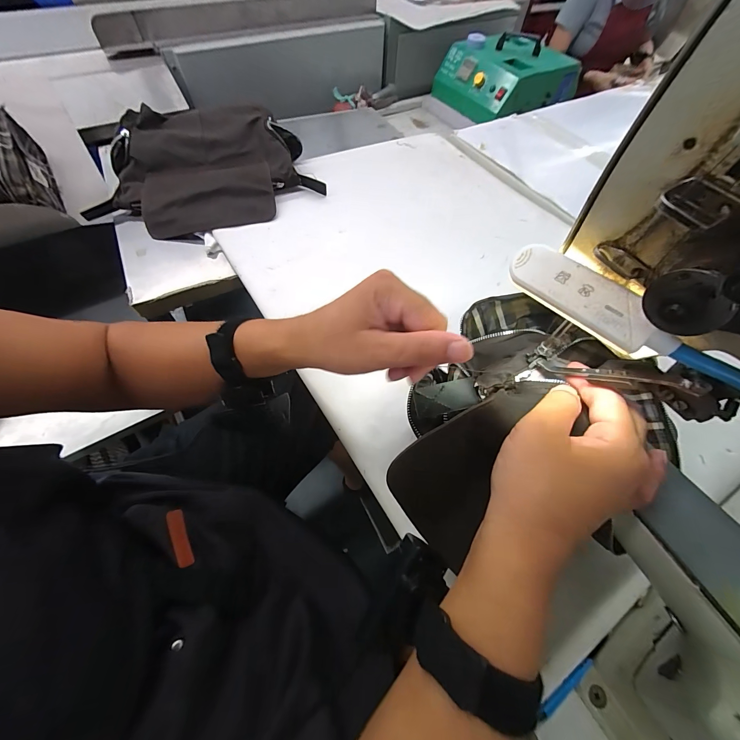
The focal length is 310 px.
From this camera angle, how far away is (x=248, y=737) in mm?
347

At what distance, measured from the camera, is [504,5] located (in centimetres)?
113.2

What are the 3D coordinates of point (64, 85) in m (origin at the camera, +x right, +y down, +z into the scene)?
(-0.726, -0.675, 0.741)

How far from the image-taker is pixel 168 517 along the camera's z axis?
38.7 cm

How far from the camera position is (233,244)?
20.85 inches

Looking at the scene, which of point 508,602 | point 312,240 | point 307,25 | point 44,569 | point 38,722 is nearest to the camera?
point 508,602

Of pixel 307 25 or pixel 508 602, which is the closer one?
pixel 508 602

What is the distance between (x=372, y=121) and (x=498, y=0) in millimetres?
876

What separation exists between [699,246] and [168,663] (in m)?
0.535

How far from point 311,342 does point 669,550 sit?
28.0cm

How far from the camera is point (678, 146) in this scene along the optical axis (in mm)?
114

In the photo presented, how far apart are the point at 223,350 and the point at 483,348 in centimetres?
24.5

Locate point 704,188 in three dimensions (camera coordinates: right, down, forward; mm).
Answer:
(122, -66, 114)

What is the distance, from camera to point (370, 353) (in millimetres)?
208

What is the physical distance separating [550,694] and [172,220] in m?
0.784

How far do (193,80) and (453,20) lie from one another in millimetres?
878

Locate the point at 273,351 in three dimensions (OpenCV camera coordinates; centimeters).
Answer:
(-7.5, -1.4, 24.2)

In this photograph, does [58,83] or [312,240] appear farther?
[58,83]

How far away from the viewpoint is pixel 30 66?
2.389ft

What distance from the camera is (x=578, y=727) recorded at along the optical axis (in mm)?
303

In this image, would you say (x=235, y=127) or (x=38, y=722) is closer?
(x=38, y=722)

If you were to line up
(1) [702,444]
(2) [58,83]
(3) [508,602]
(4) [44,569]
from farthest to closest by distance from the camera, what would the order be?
(2) [58,83] > (1) [702,444] > (4) [44,569] > (3) [508,602]
